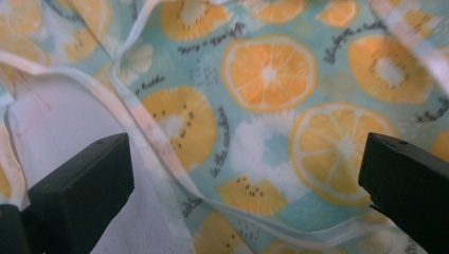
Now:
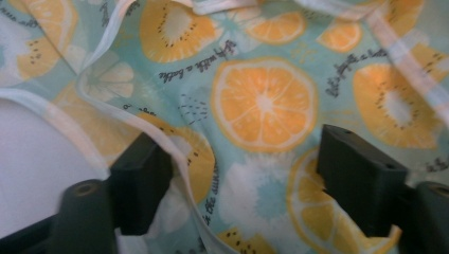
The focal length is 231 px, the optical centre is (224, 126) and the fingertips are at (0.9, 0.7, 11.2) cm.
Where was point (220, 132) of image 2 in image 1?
[229, 96]
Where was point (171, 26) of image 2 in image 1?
[187, 13]
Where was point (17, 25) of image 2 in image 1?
[64, 20]
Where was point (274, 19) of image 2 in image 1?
[277, 2]
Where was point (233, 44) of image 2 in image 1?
[242, 26]
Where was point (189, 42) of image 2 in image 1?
[203, 24]
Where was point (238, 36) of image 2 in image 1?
[246, 18]
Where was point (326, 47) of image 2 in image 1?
[325, 23]
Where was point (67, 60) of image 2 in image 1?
[103, 46]
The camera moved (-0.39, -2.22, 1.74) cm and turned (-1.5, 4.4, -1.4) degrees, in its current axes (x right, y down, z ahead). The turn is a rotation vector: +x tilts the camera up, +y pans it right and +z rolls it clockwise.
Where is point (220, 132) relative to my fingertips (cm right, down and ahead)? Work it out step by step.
Match in image 1: (229, 96)
Lens distortion: small
Without the rotation = (229, 96) rotated by (1.5, -4.4, 1.4) degrees = (212, 90)
Shift in y = 90 - 132 = -42 px
Pixels from centre = 90 - 126 = -36 px
Depth = (focal length * move down - pixels from centre * move ahead) / shift = (231 * (-2.22) - (-36) * 1.74) / (-42) = (-512.82 - (-62.64)) / (-42) = -450.18 / (-42) = 10.7 cm
Right of the camera = (x - centre x) * depth / focal length = (220 - 224) * 10.7 / 231 = -0.2 cm
Down from the camera = (y - centre y) * depth / focal length = (132 - 126) * 10.7 / 231 = 0.3 cm
Offset = (right, down, depth) - fingertips = (-0.2, 0.3, 10.7) - (0.9, 0.7, 11.2) = (-1.1, -0.4, -0.5) cm
If I closed now, would that point be between the fingertips? yes
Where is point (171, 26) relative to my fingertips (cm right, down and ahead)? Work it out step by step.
Match in image 1: (187, 13)
Lens distortion: small, but the point shifts too little to triangulate reliably
Depth by eye: about 12.6 cm
Right of the camera = (x - centre x) * depth / focal length = (171 - 224) * 12.6 / 231 = -2.9 cm
Down from the camera = (y - centre y) * depth / focal length = (26 - 126) * 12.6 / 231 = -5.5 cm
Offset = (right, down, depth) - fingertips = (-2.9, -5.5, 12.6) - (0.9, 0.7, 11.2) = (-3.8, -6.2, 1.4) cm
If I closed now, would that point be between the fingertips? no
